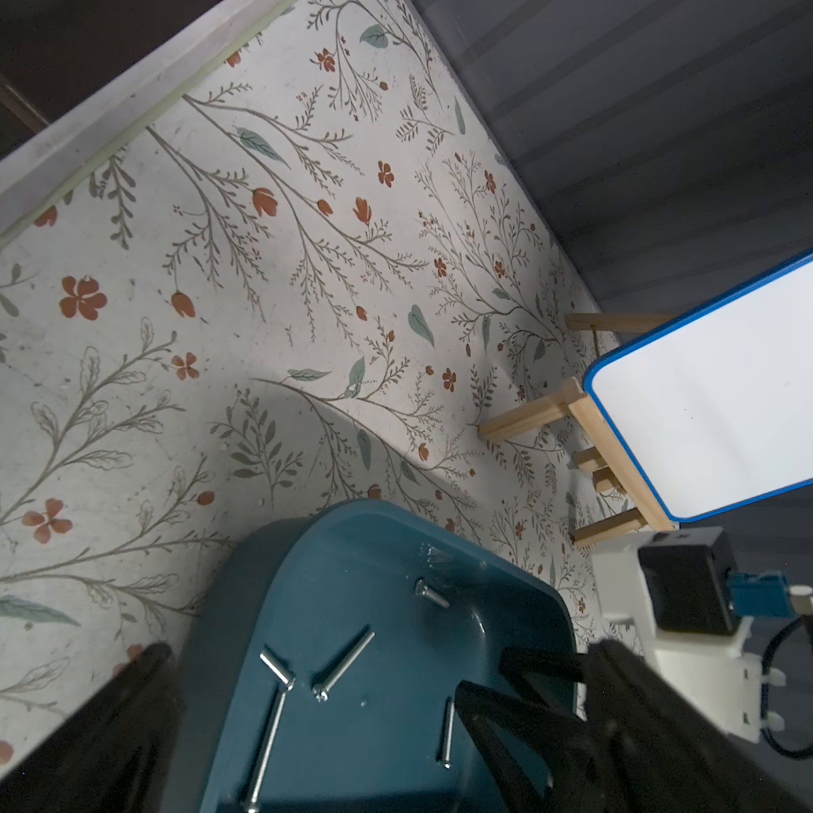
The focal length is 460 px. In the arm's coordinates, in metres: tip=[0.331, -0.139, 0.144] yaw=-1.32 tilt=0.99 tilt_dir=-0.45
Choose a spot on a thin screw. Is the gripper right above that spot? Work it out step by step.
Thin screw: pixel (322, 687)
Spot straight below the gripper: (155, 593)
Offset right in the picture ≈ 0.082 m
Offset up in the picture ≈ -0.049 m
Picture right, in the arm's axes = (cos(yaw), sin(yaw)) = (cos(-1.32), sin(-1.32)) = (0.248, -0.969)
Picture up, in the arm's axes = (-sin(yaw), cos(yaw)) = (0.969, 0.248)
Move = offset right × picture right + offset up × picture up = 0.082 × (0.248, -0.969) + (-0.049) × (0.969, 0.248) = (-0.027, -0.092) m
Target = tip + move = (0.331, -0.139) + (-0.027, -0.092) = (0.304, -0.231) m
Length of the move = √((-0.027)² + (-0.092)²) = 0.096 m
Lined up (within 0.02 m)? 0.096 ≥ 0.02, so no
